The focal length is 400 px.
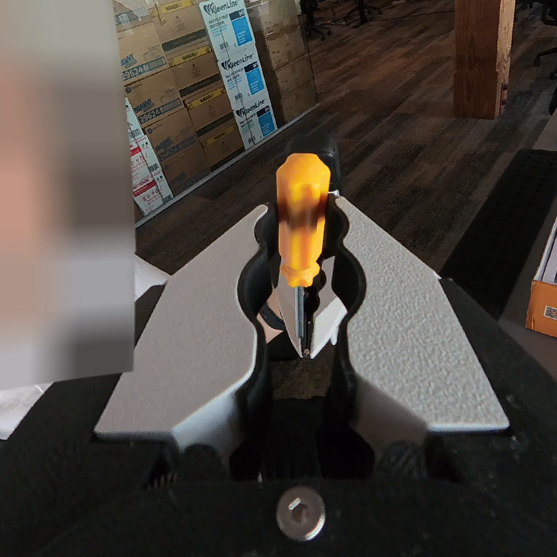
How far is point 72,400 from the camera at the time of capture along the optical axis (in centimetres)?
7.4

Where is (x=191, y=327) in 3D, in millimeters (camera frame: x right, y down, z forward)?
(-17, 9, 85)

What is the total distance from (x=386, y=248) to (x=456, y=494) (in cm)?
6.2

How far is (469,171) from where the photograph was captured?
6.805 ft

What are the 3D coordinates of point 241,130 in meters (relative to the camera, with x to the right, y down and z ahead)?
(-0.259, -1.138, 2.927)

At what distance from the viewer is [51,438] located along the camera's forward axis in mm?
69

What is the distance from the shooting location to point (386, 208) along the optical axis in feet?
6.635

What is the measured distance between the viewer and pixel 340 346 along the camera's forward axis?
79mm

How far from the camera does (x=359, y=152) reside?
258.5 centimetres

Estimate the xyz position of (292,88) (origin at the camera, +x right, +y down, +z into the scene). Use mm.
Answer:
(132, -1610, 3172)

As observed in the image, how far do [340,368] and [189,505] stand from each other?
0.111 ft

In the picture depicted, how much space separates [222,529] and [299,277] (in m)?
0.113

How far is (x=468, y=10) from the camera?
2142mm

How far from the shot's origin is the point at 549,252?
493mm

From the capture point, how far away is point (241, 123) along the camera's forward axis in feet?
9.484
